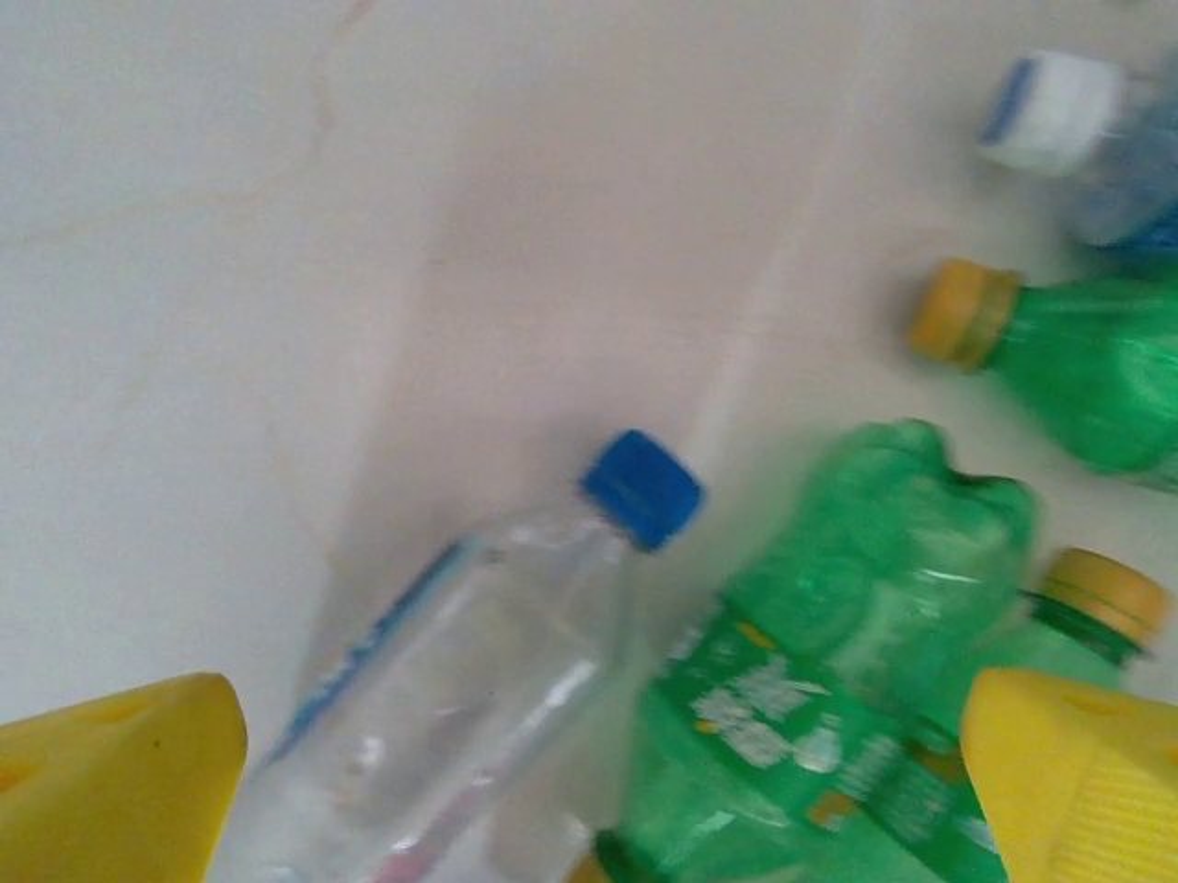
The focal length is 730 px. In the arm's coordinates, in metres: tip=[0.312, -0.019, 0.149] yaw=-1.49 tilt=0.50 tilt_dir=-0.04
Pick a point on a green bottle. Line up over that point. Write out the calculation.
Green bottle: pixel (829, 644)
Spot straight below the gripper: (579, 594)
Error right in the image ≈ 0.059 m
Error up in the image ≈ -0.012 m
Image right, in the arm's axes = (cos(yaw), sin(yaw)) = (cos(-1.49), sin(-1.49)) = (0.081, -0.997)
Image up, in the arm's axes = (-sin(yaw), cos(yaw)) = (0.997, 0.081)
Move = error right × image right + error up × image up = 0.059 × (0.081, -0.997) + (-0.012) × (0.997, 0.081) = (-0.007, -0.060) m
Goal = tip + move = (0.312, -0.019) + (-0.007, -0.060) = (0.305, -0.079) m
Distance to move = √((-0.007)² + (-0.060)²) = 0.060 m
Lined up before the move (within 0.02 m)? 0.060 ≥ 0.02, so no
